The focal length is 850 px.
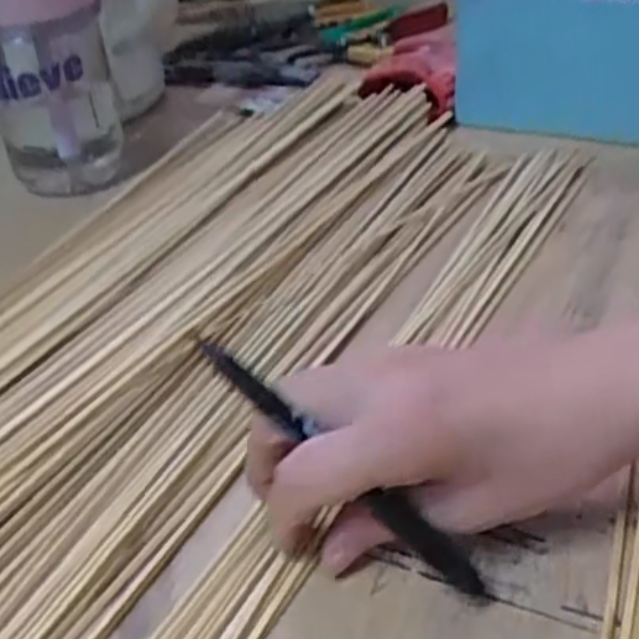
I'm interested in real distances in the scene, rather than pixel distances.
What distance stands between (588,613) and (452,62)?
456 mm

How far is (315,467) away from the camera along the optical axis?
0.925ft

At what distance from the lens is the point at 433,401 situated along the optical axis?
0.898ft

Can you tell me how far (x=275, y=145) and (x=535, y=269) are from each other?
19.0 centimetres

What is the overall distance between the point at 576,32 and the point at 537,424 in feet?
1.293

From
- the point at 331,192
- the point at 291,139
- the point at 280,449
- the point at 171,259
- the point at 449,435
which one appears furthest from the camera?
the point at 291,139

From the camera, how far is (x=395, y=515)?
0.295 meters

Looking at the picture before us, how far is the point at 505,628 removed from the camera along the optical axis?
290mm

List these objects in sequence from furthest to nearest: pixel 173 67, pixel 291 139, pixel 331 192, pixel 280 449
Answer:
pixel 173 67 → pixel 291 139 → pixel 331 192 → pixel 280 449

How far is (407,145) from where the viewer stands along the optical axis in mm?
564

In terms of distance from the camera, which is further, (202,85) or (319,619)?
(202,85)

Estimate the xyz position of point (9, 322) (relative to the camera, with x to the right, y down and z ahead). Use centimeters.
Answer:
(-15.3, 0.1, 41.7)

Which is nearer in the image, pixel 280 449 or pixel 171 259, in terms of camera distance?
pixel 280 449

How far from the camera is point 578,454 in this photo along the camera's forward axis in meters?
0.282

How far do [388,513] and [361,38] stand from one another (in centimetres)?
57.4

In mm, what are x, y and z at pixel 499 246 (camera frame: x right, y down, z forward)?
(104, -42, 488)

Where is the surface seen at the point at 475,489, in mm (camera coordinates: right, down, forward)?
(52, 56, 282)

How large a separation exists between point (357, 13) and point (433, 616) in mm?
705

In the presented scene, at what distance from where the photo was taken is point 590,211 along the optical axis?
51.9 cm

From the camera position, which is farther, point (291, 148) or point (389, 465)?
point (291, 148)

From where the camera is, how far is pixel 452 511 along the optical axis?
0.948 feet

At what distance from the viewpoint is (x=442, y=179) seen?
54.6 centimetres

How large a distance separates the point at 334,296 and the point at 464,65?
277 mm
